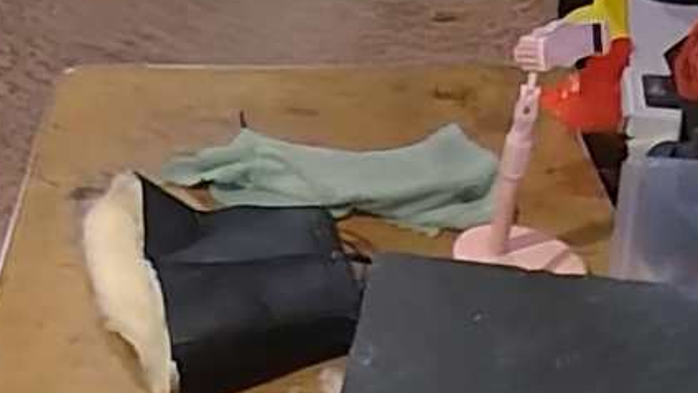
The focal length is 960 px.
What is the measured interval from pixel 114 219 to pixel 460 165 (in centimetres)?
35.4

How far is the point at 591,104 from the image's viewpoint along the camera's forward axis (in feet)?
3.470

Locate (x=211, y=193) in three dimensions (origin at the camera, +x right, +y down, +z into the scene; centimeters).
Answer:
(-13.9, -0.3, 98.1)

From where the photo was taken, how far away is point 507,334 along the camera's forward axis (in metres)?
0.504

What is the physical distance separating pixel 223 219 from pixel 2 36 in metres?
1.703

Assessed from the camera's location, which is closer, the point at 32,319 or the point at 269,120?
the point at 32,319

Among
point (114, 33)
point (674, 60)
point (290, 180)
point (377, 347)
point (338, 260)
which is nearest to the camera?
point (377, 347)

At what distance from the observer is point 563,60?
71.9 cm

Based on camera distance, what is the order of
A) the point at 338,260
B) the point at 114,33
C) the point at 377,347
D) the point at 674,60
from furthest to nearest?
the point at 114,33, the point at 338,260, the point at 674,60, the point at 377,347

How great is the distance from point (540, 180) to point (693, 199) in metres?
0.494

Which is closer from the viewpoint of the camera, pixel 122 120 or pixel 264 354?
pixel 264 354

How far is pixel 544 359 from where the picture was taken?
1.601 ft

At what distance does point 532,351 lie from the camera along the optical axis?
493mm

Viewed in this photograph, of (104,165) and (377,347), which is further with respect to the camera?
(104,165)

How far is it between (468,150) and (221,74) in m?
0.336

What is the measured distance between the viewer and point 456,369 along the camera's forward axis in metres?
0.488

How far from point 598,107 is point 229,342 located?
52.6 cm

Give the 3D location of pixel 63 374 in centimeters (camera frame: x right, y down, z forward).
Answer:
(-23.8, 14.8, 80.7)

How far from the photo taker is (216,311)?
77.6 cm

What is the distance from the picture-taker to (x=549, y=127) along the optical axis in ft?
3.407

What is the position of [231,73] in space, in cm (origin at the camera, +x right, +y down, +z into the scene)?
(-14.4, -15.1, 118.2)

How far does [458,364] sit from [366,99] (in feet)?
2.295

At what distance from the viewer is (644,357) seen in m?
0.487
